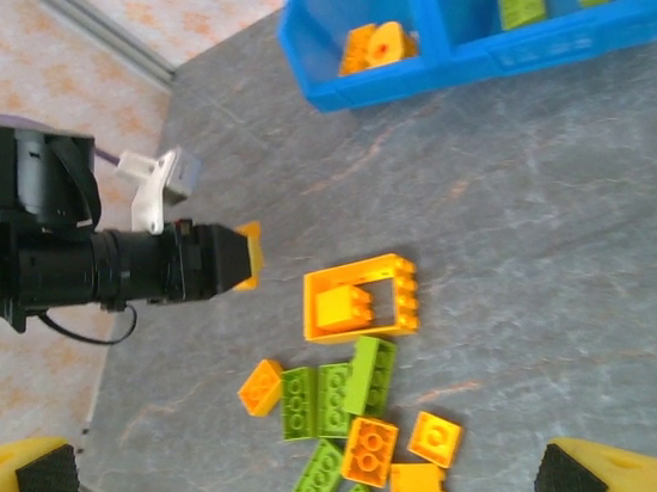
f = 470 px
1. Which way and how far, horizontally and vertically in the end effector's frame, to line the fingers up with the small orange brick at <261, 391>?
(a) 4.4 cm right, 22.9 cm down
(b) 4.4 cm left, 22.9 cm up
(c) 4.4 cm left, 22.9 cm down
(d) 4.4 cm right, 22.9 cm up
(c) 4.4 cm left, 22.9 cm down
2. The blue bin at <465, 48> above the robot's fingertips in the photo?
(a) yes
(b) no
(a) yes
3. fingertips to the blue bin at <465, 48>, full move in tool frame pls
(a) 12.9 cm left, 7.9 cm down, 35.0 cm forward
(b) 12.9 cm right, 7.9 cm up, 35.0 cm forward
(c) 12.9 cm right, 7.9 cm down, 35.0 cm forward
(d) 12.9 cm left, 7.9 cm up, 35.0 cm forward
(b) 12.9 cm right, 7.9 cm up, 35.0 cm forward
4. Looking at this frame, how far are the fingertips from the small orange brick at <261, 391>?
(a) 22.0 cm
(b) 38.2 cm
(b) 38.2 cm
